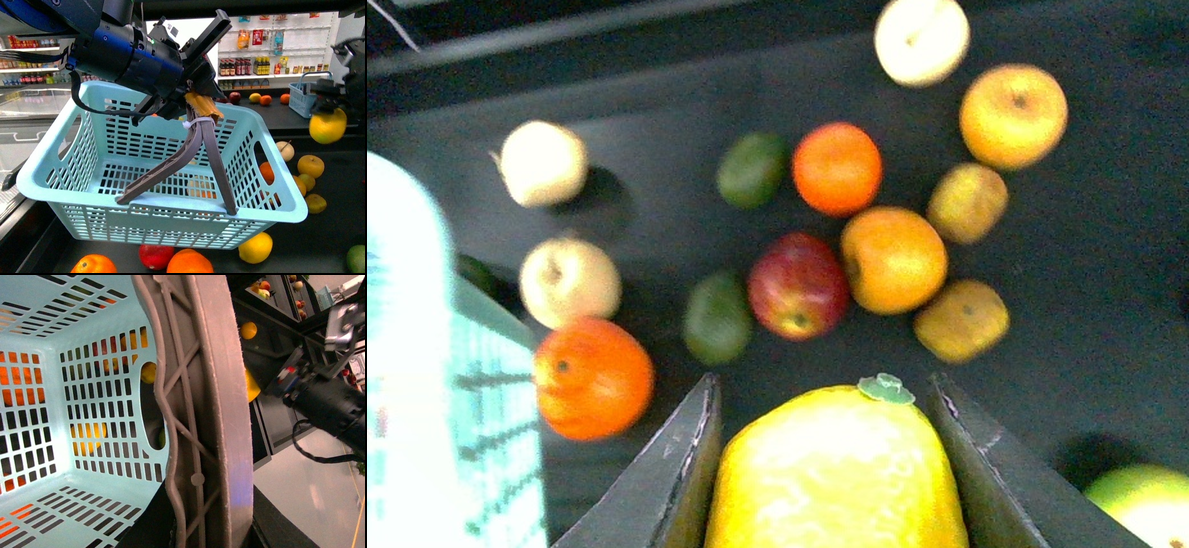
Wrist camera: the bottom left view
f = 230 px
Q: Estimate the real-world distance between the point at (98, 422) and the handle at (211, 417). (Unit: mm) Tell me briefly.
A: Looks like 254 mm.
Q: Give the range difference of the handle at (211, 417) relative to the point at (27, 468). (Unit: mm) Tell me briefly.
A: Approximately -209 mm.
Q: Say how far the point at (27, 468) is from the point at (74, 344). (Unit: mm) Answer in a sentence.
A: I'd say 166 mm.
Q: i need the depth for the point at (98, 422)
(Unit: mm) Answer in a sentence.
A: It's 293 mm away.
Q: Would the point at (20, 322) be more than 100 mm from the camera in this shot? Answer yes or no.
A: yes
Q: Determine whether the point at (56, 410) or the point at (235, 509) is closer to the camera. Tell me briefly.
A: Closer: the point at (235, 509)
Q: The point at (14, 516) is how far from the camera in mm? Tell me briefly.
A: Estimated at 261 mm.
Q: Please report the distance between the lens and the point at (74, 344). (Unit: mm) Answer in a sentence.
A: The point at (74, 344) sits about 290 mm away.
